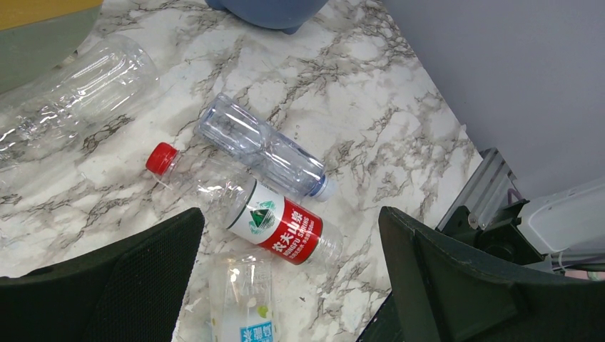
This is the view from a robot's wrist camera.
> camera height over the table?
35.5 cm.
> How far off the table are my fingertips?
22.3 cm.
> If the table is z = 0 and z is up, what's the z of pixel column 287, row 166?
2.4 cm.
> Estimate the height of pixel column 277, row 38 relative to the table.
0.0 cm.
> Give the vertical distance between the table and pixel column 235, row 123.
3.7 cm.
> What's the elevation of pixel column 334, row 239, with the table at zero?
6.1 cm.
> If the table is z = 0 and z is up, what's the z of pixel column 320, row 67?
0.0 cm.
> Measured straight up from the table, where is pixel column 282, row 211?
6.3 cm.
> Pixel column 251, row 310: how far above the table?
6.3 cm.
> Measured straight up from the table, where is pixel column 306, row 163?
4.2 cm.
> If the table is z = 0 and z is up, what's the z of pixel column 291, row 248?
5.3 cm.
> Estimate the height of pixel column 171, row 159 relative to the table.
4.0 cm.
